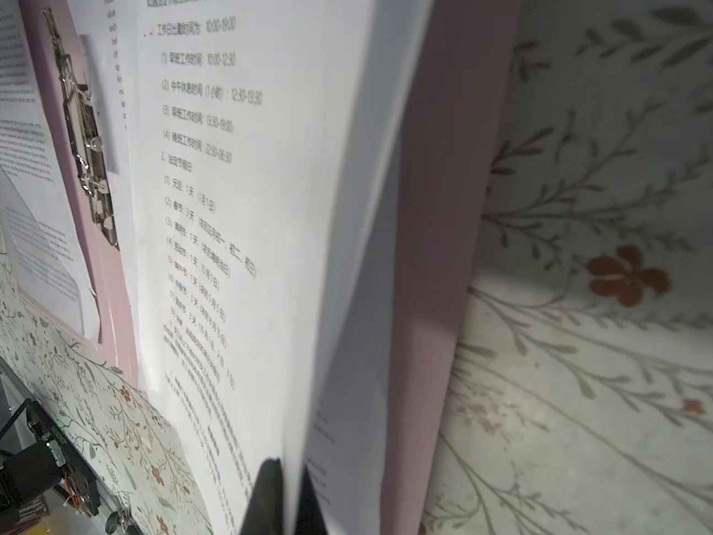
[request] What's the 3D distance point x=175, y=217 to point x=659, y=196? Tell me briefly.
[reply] I'd say 163 millimeters.
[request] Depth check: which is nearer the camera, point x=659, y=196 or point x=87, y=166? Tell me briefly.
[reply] Point x=659, y=196 is the nearer one.
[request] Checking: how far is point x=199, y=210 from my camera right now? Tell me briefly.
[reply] Its depth is about 144 millimeters.
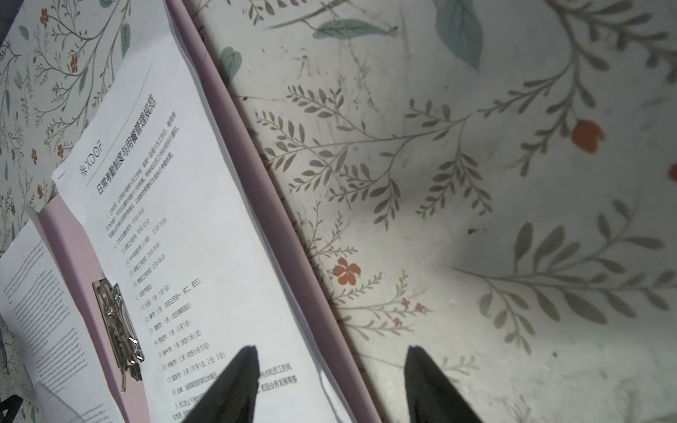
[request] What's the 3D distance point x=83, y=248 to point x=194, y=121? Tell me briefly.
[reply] I'd say 211 millimeters.
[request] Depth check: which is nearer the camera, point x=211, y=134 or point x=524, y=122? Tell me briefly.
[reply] Point x=524, y=122 is the nearer one.
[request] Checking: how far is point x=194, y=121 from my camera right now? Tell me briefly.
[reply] Its depth is about 170 millimeters.
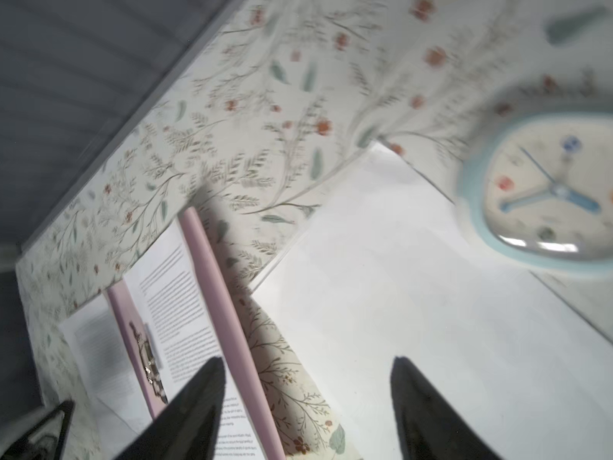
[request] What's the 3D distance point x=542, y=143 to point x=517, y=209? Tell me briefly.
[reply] I'd say 38 millimeters.
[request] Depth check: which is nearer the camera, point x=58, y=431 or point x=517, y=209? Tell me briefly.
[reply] Point x=517, y=209 is the nearer one.
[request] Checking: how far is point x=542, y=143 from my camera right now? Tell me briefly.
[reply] Its depth is about 149 millimeters.
